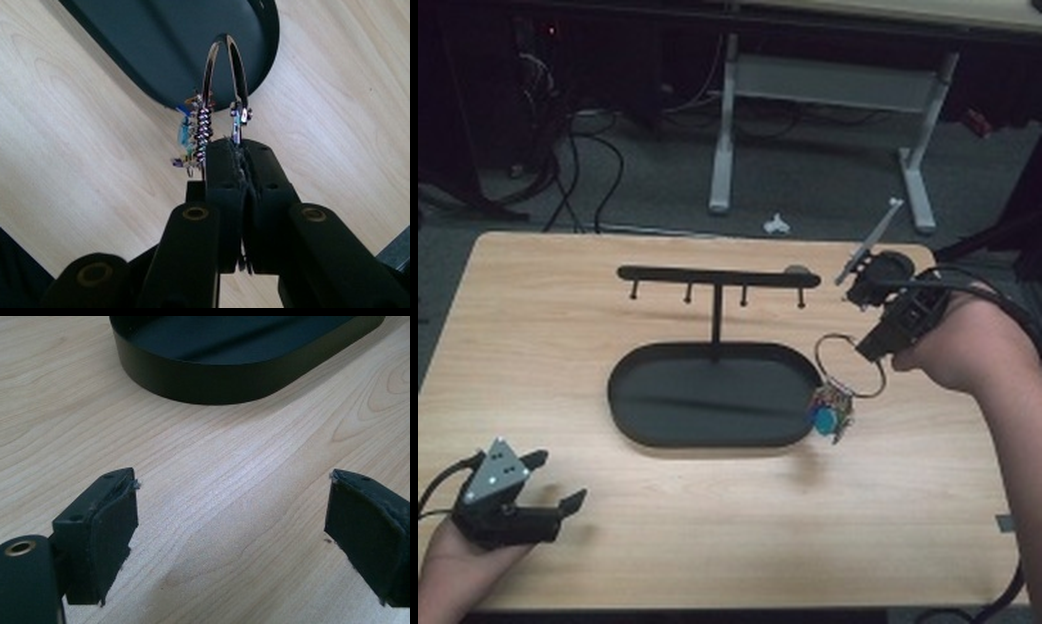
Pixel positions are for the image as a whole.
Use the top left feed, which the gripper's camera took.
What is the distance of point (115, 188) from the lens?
1.037 feet

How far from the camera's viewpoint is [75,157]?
309mm

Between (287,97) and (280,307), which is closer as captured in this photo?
(287,97)

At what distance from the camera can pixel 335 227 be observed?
0.068 meters

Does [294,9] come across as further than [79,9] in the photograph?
Yes

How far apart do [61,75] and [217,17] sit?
0.537 ft

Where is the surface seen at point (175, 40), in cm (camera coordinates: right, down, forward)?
(-2.9, -11.3, 30.6)

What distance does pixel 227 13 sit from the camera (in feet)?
1.012

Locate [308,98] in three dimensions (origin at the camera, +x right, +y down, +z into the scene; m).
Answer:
(0.111, -0.059, 0.329)

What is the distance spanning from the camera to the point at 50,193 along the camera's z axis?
31.0 centimetres

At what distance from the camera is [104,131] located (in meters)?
0.310

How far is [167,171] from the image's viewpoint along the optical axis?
12.61 inches

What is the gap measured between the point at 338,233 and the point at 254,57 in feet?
0.903

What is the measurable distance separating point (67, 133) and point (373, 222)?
348 millimetres

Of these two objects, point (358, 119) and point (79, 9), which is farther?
point (358, 119)

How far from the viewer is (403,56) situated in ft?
1.100

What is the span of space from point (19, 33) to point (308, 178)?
1.067ft
